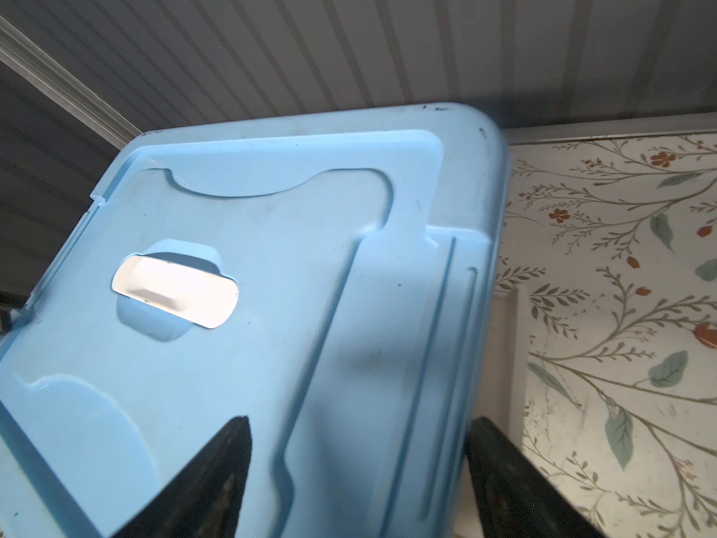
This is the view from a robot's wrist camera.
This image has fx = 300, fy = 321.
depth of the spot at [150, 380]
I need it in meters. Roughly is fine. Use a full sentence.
In this image, the depth of the spot at [150, 380] is roughly 0.16m.
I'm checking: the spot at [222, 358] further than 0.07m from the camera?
Yep
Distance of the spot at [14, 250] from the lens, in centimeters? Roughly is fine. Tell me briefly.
The spot at [14, 250] sits 56cm from the camera.
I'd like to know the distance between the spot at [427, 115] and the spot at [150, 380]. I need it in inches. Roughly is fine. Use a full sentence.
The estimated distance from the spot at [150, 380] to the spot at [427, 115] is 7in.
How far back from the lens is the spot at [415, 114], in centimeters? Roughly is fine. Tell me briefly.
The spot at [415, 114] sits 15cm from the camera.
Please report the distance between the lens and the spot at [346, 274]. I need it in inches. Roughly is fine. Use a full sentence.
The distance between the lens and the spot at [346, 274] is 5in.
